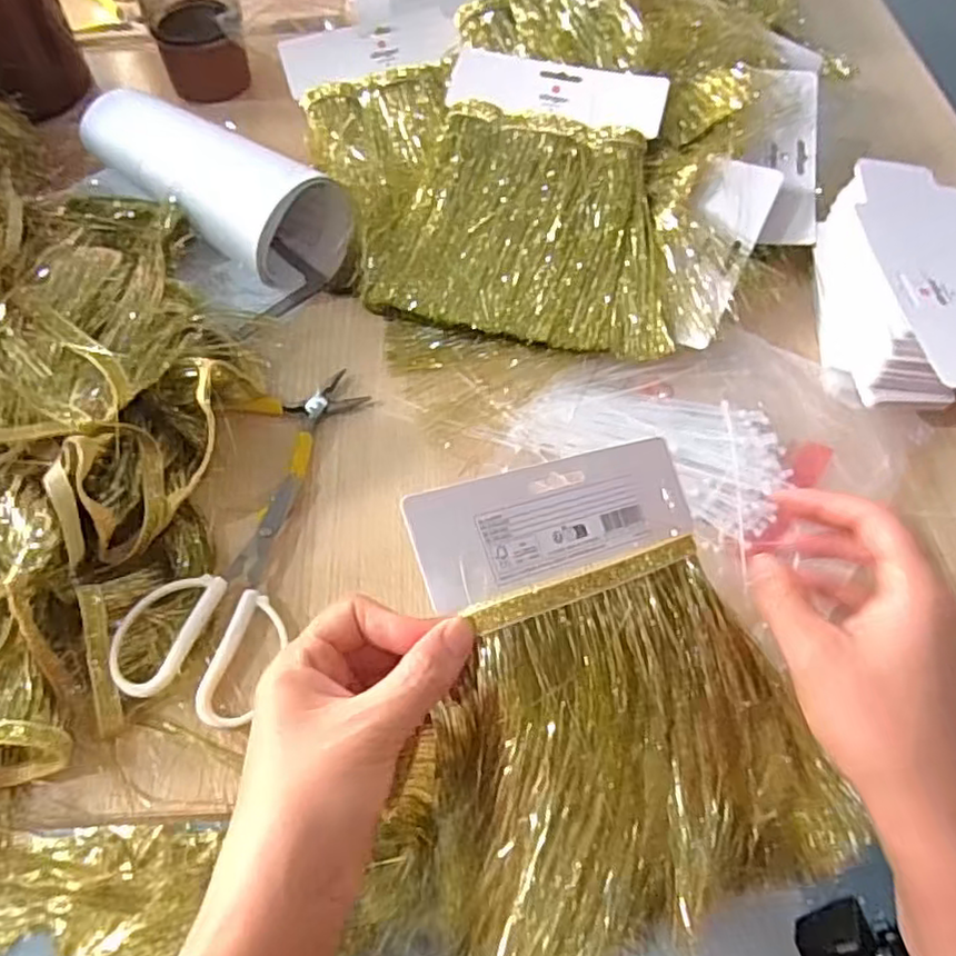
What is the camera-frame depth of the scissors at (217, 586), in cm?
41.3
